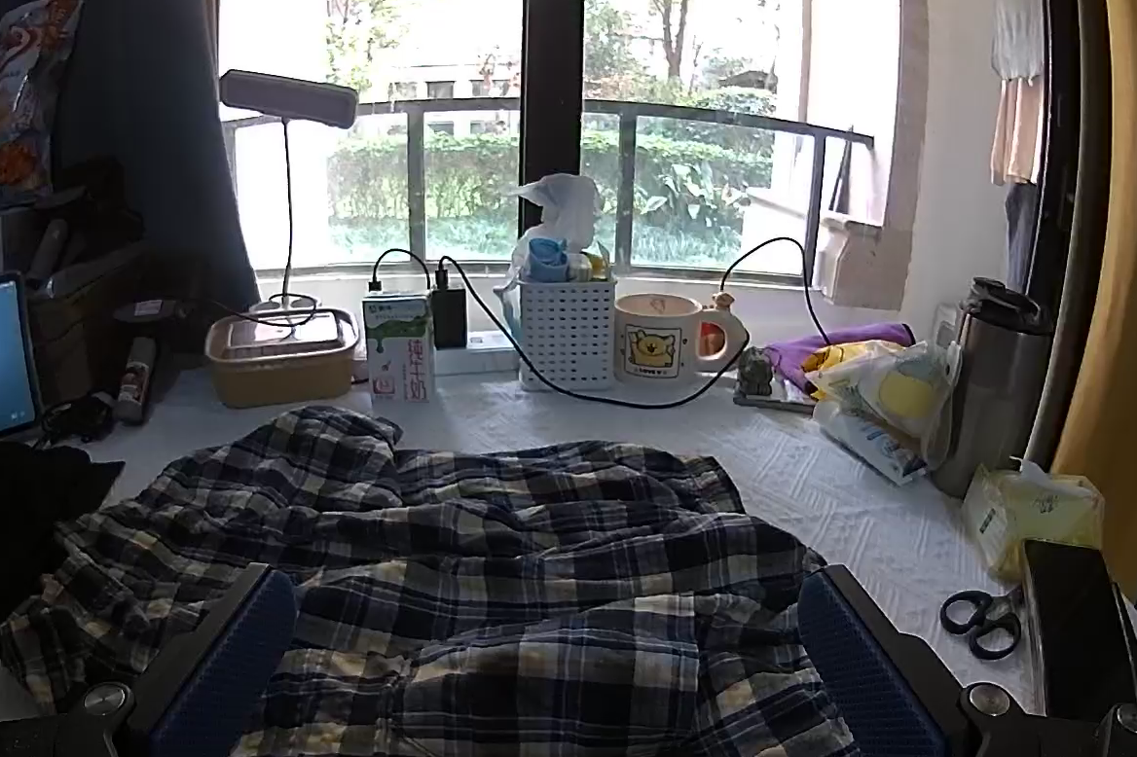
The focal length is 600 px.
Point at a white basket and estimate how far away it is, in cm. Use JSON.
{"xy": [567, 318], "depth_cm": 58.3}
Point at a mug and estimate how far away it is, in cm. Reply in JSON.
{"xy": [659, 332], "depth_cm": 59.3}
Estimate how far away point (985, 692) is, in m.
0.061
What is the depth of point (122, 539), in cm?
32.0
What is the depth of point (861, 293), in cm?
205.5
